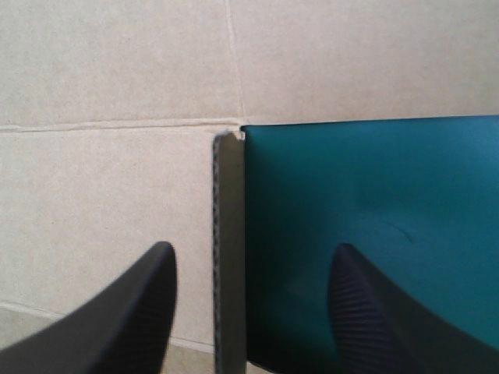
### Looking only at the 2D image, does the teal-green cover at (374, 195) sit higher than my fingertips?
yes

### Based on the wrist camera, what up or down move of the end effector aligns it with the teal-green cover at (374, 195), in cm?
1.1 up

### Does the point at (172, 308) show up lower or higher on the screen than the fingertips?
lower

